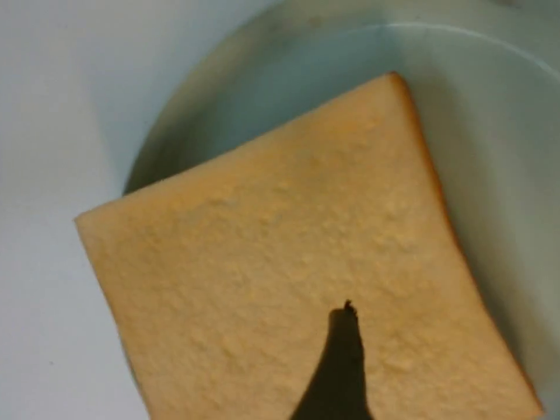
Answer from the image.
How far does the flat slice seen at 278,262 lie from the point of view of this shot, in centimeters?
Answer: Its depth is about 18.4 centimeters.
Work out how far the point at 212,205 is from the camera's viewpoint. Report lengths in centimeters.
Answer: I'd say 18.9 centimeters.
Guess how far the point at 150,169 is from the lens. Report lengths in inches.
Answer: The depth is 8.8 inches.
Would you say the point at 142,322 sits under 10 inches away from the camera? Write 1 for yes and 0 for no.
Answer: 1
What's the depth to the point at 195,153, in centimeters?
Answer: Depth: 22.3 centimeters.
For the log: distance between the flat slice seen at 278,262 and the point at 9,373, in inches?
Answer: That's roughly 6.3 inches.
